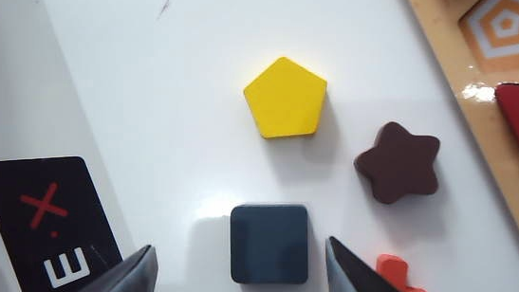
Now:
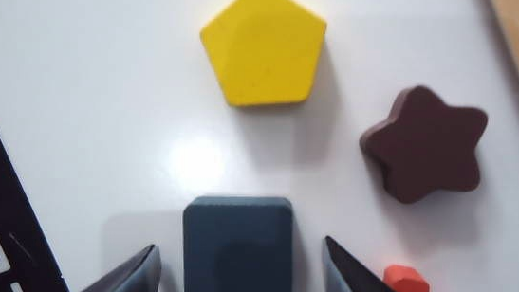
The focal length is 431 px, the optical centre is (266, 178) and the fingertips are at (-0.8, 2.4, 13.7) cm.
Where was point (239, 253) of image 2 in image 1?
[270, 240]
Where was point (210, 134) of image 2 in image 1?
[250, 159]
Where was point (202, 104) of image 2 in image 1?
[245, 139]
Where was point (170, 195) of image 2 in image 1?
[223, 205]
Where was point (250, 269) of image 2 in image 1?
[278, 251]
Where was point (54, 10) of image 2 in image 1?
[143, 77]
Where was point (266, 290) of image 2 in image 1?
[289, 266]
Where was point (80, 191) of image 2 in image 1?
[157, 203]
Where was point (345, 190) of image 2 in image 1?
[345, 196]
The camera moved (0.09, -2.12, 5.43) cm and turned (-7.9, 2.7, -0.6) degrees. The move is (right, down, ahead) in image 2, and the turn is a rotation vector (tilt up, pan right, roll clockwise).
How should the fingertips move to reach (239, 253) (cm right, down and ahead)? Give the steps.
In image 1: (270, 240)
Lens distortion: small
Corrected for the turn = (270, 240) rotated by (7.9, -2.7, 0.6) degrees = (249, 180)
Shift in y = 180 − 253 = -73 px
Pixels from centre = 180 − 178 = 2 px
Depth = (focal length × move down − pixels from centre × move ahead) / shift = (431 × (-2.12) − 2 × 5.43) / (-73) = (-913.72 − 10.86) / (-73) = -924.58 / (-73) = 12.7 cm
Right of the camera = (x − centre x) × depth / focal length = (239 − 266) × 12.7 / 431 = -0.8 cm
Down from the camera = (y − centre y) × depth / focal length = (253 − 178) × 12.7 / 431 = 2.2 cm
From the fingertips = (right, down, depth) − fingertips = (-0.8, 2.2, 12.7) − (-0.8, 2.4, 13.7) = (0.0, -0.2, -1.0) cm
Between the fingers? yes
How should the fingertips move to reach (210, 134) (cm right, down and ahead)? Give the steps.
In image 1: (250, 159)
Lens distortion: small
Corrected for the turn = (250, 159) rotated by (7.9, -2.7, 0.6) degrees = (230, 98)
Shift in y = 98 − 134 = -36 px
Pixels from centre = 98 − 178 = -80 px
Depth = (focal length × move down − pixels from centre × move ahead) / shift = (431 × (-2.12) − (-80) × 5.43) / (-36) = (-913.72 − (-434.4)) / (-36) = -479.32 / (-36) = 13.3 cm
Right of the camera = (x − centre x) × depth / focal length = (210 − 266) × 13.3 / 431 = -1.7 cm
Down from the camera = (y − centre y) × depth / focal length = (134 − 178) × 13.3 / 431 = -1.4 cm
From the fingertips = (right, down, depth) − fingertips = (-1.7, -1.4, 13.3) − (-0.8, 2.4, 13.7) = (-0.9, -3.8, -0.4) cm
Between the fingers? no
